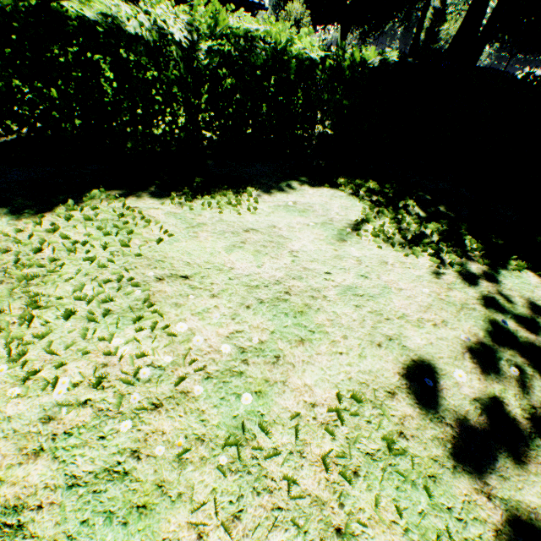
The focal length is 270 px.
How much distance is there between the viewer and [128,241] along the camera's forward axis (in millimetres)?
3025

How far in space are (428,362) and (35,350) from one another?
3.24m

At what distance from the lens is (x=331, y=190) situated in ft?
17.4

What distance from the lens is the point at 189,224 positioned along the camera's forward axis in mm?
3590

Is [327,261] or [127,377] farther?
[327,261]

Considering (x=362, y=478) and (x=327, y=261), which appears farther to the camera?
(x=327, y=261)

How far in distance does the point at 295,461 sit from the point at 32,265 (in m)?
3.04

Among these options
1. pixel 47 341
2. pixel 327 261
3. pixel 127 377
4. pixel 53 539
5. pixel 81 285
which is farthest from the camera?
pixel 327 261

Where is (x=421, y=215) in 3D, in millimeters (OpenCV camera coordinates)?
(2752, -994, 4934)

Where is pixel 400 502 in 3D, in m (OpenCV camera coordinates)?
(0.79, 1.42, 1.65)

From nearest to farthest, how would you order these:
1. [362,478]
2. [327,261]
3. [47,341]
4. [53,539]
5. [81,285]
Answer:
[53,539] → [362,478] → [47,341] → [81,285] → [327,261]

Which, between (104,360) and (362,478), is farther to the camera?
(104,360)

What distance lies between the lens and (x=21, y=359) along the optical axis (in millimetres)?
2021

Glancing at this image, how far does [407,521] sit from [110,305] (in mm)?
2662

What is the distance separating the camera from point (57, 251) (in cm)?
292

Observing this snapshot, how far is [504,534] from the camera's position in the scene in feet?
5.20

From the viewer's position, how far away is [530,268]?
397cm

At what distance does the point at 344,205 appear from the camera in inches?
189

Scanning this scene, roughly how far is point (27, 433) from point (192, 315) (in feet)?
4.08

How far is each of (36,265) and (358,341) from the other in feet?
10.7

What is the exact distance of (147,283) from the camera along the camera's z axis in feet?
8.69

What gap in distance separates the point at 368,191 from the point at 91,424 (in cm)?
561

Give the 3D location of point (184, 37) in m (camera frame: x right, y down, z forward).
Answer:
(-1.48, -4.02, 4.67)
